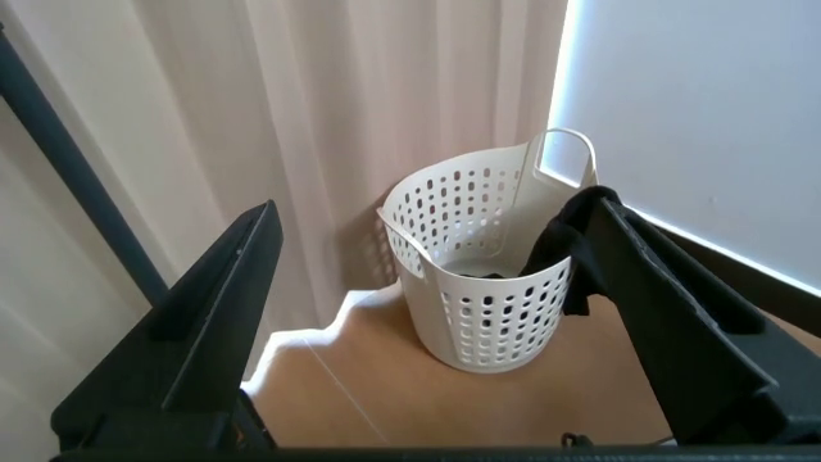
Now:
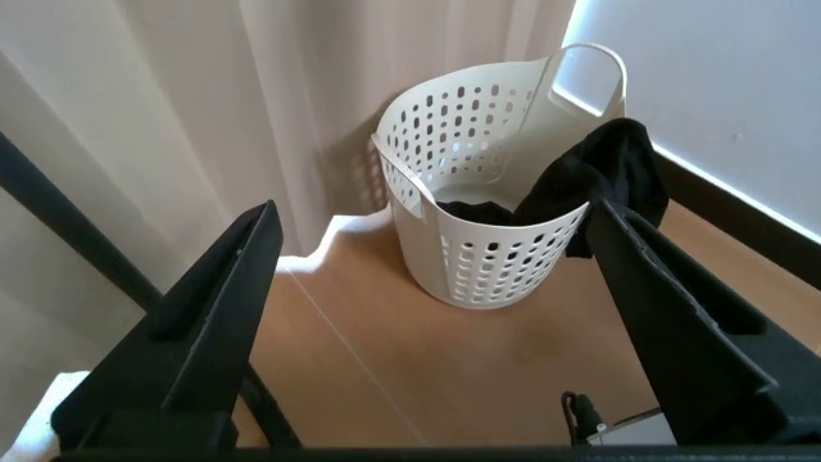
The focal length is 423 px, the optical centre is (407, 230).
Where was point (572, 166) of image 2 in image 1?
[556, 228]
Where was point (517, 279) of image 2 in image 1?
[518, 336]
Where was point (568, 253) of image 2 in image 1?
[566, 311]
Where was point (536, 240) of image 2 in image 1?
[528, 293]
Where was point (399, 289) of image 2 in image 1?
[411, 357]
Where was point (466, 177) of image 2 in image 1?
[469, 252]
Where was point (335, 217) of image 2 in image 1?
[350, 292]
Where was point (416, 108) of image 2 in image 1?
[418, 191]
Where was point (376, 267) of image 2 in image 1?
[389, 338]
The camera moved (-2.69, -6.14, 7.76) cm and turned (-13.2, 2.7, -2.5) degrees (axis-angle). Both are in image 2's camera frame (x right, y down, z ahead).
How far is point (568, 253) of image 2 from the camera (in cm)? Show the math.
In image 1: (566, 311)
Lens distortion: small
Without the rotation = (566, 311) rotated by (13.2, -2.7, 2.5) degrees = (539, 218)
Disparity in y = 218 - 253 = -35 px
Pixels from centre = 218 - 230 = -12 px
Depth = (focal length * move down - pixels from centre * move ahead) / disparity = (423 * (-6.14) - (-12) * 7.76) / (-35) = (-2597.22 - (-93.12)) / (-35) = -2504.1 / (-35) = 71.5 cm
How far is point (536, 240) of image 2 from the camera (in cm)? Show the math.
In image 1: (528, 293)
Lens distortion: small
Without the rotation = (528, 293) rotated by (13.2, -2.7, 2.5) degrees = (505, 200)
Disparity in y = 200 - 240 = -40 px
Pixels from centre = 200 - 230 = -30 px
Depth = (focal length * move down - pixels from centre * move ahead) / disparity = (423 * (-6.14) - (-30) * 7.76) / (-40) = (-2597.22 - (-232.8)) / (-40) = -2364.42 / (-40) = 59.1 cm
